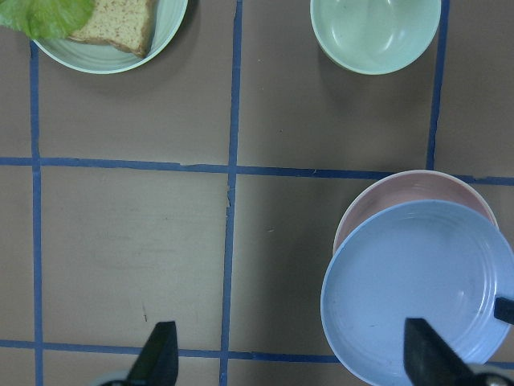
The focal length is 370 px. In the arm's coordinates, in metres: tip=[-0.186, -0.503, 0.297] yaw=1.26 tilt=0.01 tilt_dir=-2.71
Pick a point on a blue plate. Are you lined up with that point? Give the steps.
Blue plate: at (429, 259)
Spot straight below the gripper: (270, 215)
Offset right in the image ≈ 0.173 m
Offset up in the image ≈ -0.042 m
Image right, in the arm's axes = (cos(yaw), sin(yaw)) = (cos(1.26), sin(1.26)) = (0.306, 0.952)
Image up, in the arm's axes = (-sin(yaw), cos(yaw)) = (-0.952, 0.306)
Move = offset right · image right + offset up · image up = 0.173 · (0.306, 0.952) + (-0.042) · (-0.952, 0.306) = (0.093, 0.152) m
Target = tip + move = (-0.186, -0.503) + (0.093, 0.152) = (-0.093, -0.351) m
Distance to move = √(0.093² + 0.152²) = 0.178 m
Lined up (within 0.02 m)? 0.178 ≥ 0.02, so no
